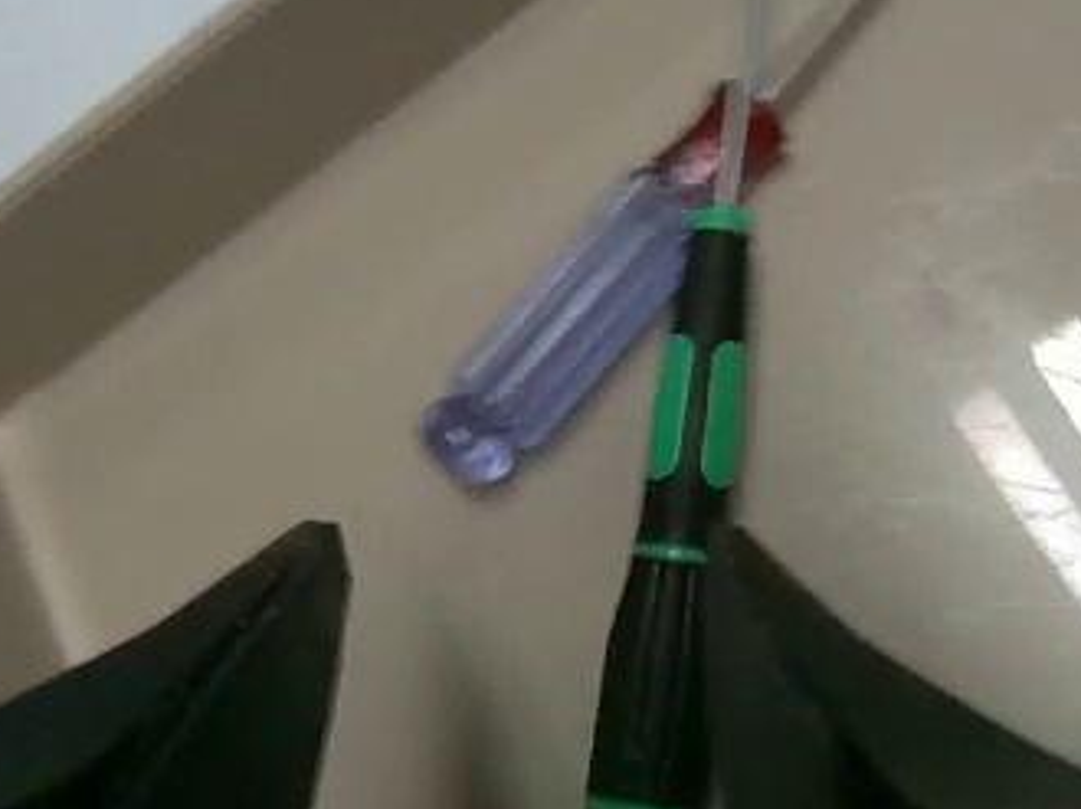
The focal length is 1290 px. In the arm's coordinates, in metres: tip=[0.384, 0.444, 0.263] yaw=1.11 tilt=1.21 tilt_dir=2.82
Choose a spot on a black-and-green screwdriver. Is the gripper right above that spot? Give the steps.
Black-and-green screwdriver: pixel (676, 558)
Going straight down, the gripper lands at: (608, 595)
Error right in the image ≈ 0.010 m
Error up in the image ≈ 0.005 m
Image right, in the arm's axes = (cos(yaw), sin(yaw)) = (cos(1.11), sin(1.11)) = (0.445, 0.896)
Image up, in the arm's axes = (-sin(yaw), cos(yaw)) = (-0.896, 0.445)
Move = error right × image right + error up × image up = 0.010 × (0.445, 0.896) + 0.005 × (-0.896, 0.445) = (0.000, 0.011) m
New position = tip + move = (0.384, 0.444) + (0.000, 0.011) = (0.384, 0.455) m
Length of the move = √(0.000² + 0.011²) = 0.011 m
Lined up (within 0.02 m)? 0.011 < 0.02, so yes
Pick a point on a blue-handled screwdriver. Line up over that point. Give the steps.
Blue-handled screwdriver: pixel (551, 355)
Going straight down, the gripper lands at: (608, 595)
Error right in the image ≈ -0.009 m
Error up in the image ≈ 0.036 m
Image right, in the arm's axes = (cos(yaw), sin(yaw)) = (cos(1.11), sin(1.11)) = (0.445, 0.896)
Image up, in the arm's axes = (-sin(yaw), cos(yaw)) = (-0.896, 0.445)
Move = error right × image right + error up × image up = -0.009 × (0.445, 0.896) + 0.036 × (-0.896, 0.445) = (-0.036, 0.008) m
New position = tip + move = (0.384, 0.444) + (-0.036, 0.008) = (0.348, 0.452) m
Length of the move = √((-0.036)² + 0.008²) = 0.037 m
Already lined up (within 0.02 m)? 0.037 ≥ 0.02, so no
